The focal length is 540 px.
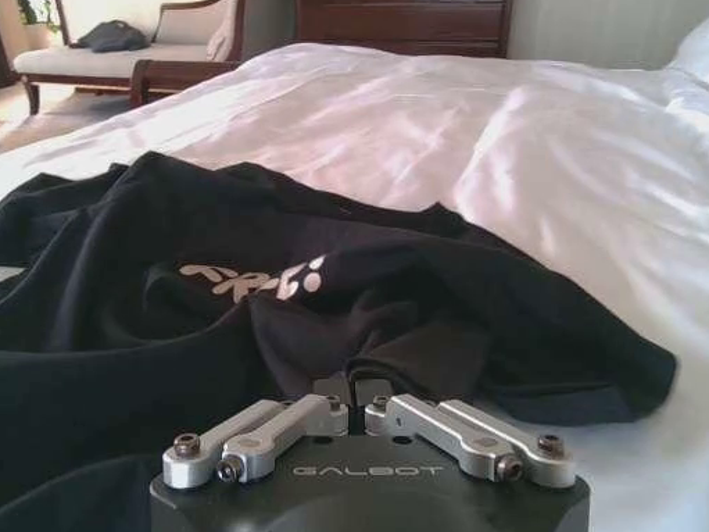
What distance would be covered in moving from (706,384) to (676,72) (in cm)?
113.6

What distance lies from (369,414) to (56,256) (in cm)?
37.6

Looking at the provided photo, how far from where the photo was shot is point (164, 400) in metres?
0.257

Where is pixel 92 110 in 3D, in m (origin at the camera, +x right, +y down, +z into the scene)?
(-1.725, -1.025, 3.471)

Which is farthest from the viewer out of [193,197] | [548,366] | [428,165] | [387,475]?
[428,165]

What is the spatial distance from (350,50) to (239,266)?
1141 millimetres

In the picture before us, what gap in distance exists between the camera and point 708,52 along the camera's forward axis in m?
1.103

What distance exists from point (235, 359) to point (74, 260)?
0.248 meters

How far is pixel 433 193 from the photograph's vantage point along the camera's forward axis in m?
0.597

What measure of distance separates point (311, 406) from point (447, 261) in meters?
0.229

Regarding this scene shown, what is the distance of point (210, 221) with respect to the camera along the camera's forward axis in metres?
0.527

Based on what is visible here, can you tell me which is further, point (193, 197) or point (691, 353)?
point (193, 197)

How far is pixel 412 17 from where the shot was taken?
8.834 feet

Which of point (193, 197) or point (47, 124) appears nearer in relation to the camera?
point (193, 197)

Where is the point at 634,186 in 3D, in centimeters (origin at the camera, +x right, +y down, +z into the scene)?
(31.3, -8.9, 62.5)

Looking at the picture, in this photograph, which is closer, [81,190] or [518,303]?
[518,303]

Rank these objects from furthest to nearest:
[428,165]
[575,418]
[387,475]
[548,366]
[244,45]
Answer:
1. [244,45]
2. [428,165]
3. [548,366]
4. [575,418]
5. [387,475]

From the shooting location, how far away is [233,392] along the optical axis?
0.268 m

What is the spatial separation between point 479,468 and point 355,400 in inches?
2.60

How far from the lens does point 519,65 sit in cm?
130.8

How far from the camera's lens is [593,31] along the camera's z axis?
9.445ft

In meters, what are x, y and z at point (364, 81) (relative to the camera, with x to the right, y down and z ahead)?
(0.019, -0.378, 1.115)

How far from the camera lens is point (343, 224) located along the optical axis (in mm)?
494
